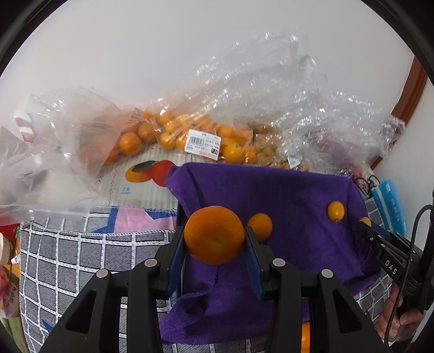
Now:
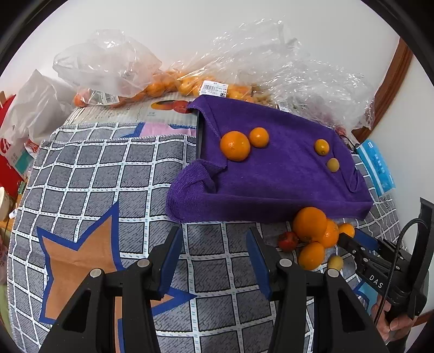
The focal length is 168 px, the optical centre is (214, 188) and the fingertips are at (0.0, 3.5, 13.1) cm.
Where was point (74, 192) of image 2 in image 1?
[65, 295]
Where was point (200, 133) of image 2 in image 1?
[181, 235]
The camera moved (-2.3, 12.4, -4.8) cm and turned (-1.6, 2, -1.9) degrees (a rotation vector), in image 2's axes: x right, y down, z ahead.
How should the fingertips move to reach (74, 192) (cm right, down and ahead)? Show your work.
Match in image 1: (65, 295)
Lens distortion: too large to triangulate
Depth ~ 15.8 cm
Right of the camera ~ -17.8 cm
Down from the camera ~ 0.5 cm
From the fingertips = (right, down, depth) - fingertips = (-17.8, 0.5, 15.8) - (0.0, 3.5, 13.1) = (-17.8, -3.0, 2.7) cm
Between the fingers? no
